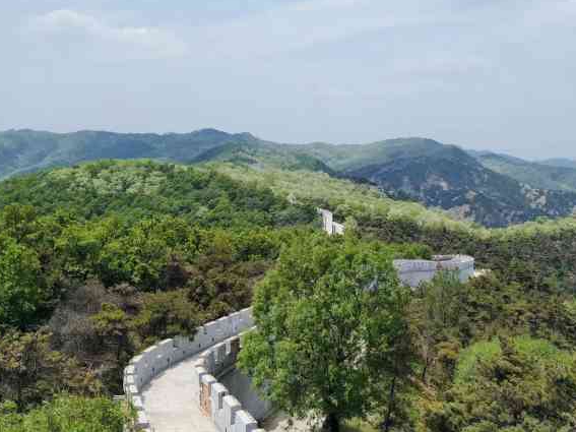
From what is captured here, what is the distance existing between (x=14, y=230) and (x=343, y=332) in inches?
755

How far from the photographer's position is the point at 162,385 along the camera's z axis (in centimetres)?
2006

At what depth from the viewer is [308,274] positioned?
20622 millimetres

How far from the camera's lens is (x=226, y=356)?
22.5m

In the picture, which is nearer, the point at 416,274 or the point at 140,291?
the point at 140,291

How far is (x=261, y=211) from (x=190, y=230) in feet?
117

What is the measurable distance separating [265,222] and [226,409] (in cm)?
5464

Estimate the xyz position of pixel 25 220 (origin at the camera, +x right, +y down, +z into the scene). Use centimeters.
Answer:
(-1313, 21, 3214)

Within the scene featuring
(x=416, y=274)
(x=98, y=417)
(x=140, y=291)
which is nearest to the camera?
(x=98, y=417)

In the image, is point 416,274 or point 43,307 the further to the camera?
point 416,274

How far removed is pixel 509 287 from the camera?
45.0 meters

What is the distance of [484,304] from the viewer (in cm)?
3835

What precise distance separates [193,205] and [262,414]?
56846mm

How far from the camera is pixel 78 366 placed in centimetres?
2027

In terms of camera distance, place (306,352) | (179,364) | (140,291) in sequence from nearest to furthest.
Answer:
(306,352) → (179,364) → (140,291)

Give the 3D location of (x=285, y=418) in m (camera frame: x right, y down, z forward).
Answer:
(-0.07, 7.34, 22.91)

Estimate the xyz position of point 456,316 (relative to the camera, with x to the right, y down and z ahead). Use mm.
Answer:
(9844, 5875, 36486)

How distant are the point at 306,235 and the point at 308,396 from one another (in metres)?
28.7

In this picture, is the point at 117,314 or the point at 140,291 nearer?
the point at 117,314

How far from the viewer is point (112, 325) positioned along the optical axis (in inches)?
849

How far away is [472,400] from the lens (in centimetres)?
1928

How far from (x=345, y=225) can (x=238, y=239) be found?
1150 inches

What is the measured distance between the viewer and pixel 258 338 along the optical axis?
1937 centimetres
